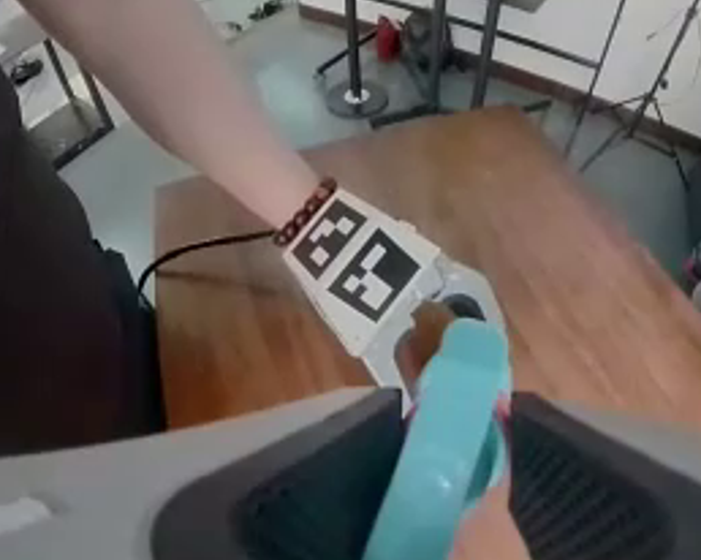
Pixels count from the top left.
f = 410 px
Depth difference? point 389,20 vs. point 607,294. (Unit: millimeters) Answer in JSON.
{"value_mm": 1263}
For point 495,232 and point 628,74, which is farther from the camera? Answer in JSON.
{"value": "point 628,74"}
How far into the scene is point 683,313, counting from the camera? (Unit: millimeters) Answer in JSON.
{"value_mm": 397}
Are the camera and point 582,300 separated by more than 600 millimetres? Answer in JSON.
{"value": false}
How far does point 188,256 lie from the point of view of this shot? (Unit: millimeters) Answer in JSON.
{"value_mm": 511}
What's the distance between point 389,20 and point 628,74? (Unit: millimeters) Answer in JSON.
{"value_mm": 1130}
